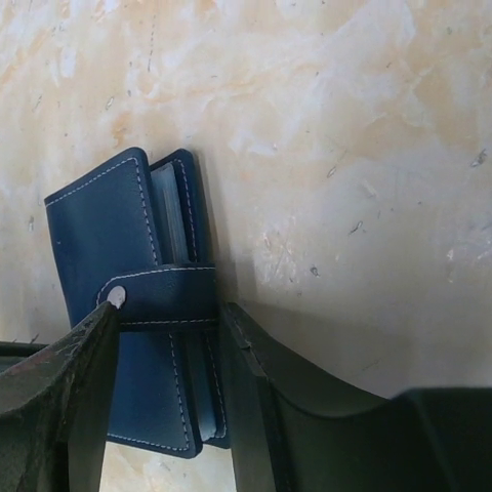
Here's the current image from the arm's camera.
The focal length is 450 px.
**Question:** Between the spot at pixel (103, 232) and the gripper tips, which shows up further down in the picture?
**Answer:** the gripper tips

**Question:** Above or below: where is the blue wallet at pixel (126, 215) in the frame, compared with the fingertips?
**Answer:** above

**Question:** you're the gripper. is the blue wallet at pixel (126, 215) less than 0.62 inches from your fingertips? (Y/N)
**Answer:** N

